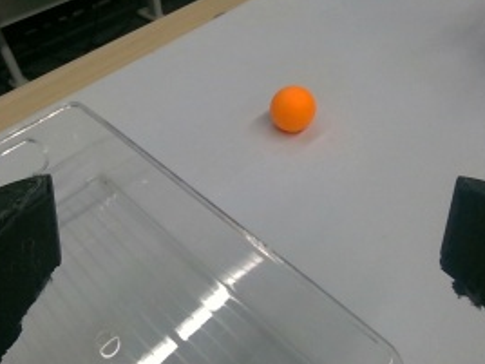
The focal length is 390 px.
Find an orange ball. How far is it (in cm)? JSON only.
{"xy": [294, 104], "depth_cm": 34.1}
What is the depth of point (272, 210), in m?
0.309
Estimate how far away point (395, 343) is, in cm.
23.3
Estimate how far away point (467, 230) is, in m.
0.079
